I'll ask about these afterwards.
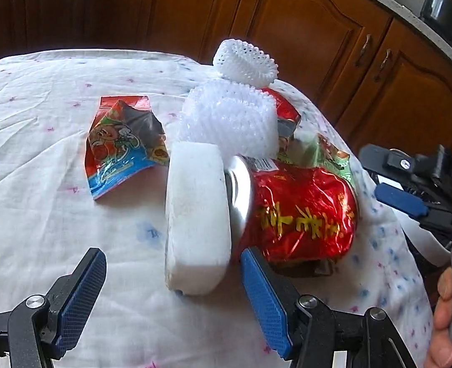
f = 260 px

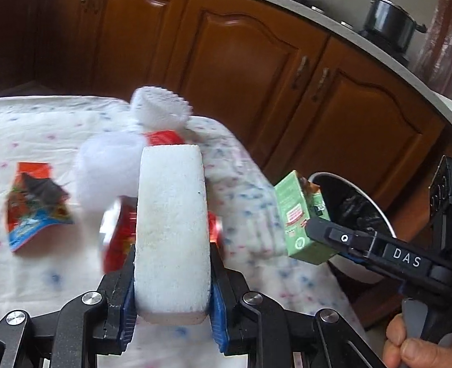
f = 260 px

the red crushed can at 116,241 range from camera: 15.5 centimetres
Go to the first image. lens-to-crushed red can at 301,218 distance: 14.4 centimetres
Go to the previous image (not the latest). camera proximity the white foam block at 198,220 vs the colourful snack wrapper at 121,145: the white foam block
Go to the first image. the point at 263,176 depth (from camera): 15.9 centimetres
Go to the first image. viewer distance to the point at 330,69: 67.1 centimetres
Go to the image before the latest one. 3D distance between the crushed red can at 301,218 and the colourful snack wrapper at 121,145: 12.7 centimetres
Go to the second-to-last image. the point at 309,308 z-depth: 7.6 centimetres
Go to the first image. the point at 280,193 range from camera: 15.1 centimetres
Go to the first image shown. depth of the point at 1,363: 6.8 centimetres
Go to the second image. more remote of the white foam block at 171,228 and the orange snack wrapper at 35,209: the orange snack wrapper
